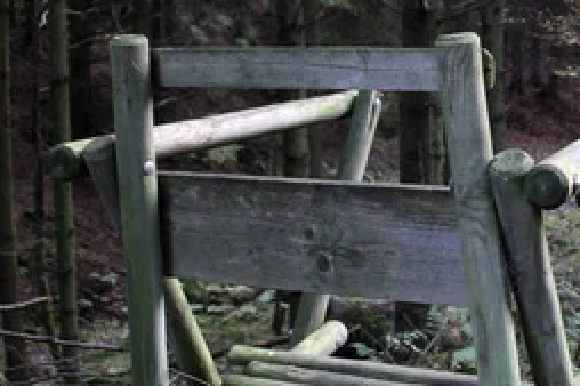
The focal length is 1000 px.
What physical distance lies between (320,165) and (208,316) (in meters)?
3.55

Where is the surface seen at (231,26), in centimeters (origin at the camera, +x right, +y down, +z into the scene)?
(-109, -318, 1920)

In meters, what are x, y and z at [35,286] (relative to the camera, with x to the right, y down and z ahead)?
(-3.66, 1.35, 15.13)

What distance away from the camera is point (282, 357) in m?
3.54

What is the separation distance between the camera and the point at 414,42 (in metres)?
7.78

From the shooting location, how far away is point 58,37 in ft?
29.0

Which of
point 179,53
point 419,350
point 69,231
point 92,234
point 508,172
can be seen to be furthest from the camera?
point 92,234

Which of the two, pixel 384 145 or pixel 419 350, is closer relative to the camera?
pixel 419 350

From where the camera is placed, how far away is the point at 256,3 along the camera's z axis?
21.1m

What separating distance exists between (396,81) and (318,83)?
271 millimetres

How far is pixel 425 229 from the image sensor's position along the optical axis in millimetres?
2403

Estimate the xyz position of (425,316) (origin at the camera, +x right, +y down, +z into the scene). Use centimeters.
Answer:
(115, 104, 842)

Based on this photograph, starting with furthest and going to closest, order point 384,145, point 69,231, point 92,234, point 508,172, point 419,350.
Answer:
point 384,145
point 92,234
point 69,231
point 419,350
point 508,172

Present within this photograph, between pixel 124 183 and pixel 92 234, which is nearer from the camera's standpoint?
pixel 124 183

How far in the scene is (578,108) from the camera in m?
33.1

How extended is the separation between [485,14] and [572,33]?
18.7 meters

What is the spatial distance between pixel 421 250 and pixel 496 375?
350 mm

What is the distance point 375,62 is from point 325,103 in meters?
1.37

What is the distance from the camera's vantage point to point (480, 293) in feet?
7.59

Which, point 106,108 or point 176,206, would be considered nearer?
point 176,206

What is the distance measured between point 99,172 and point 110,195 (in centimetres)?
8

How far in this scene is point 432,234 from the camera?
7.85ft

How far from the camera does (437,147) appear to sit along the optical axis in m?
9.80
